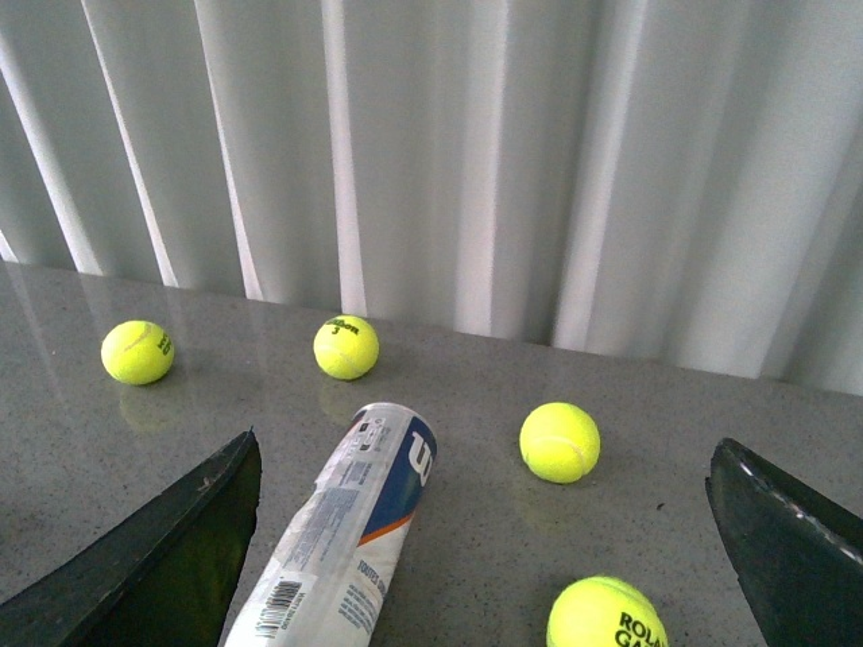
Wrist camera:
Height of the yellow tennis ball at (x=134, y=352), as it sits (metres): 0.065
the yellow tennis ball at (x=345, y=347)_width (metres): 0.068
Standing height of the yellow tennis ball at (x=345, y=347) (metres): 0.066
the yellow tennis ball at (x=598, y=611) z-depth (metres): 0.301
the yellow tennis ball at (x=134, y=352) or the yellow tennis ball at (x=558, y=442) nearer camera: yellow tennis ball at (x=558, y=442)
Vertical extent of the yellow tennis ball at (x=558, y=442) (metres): 0.063
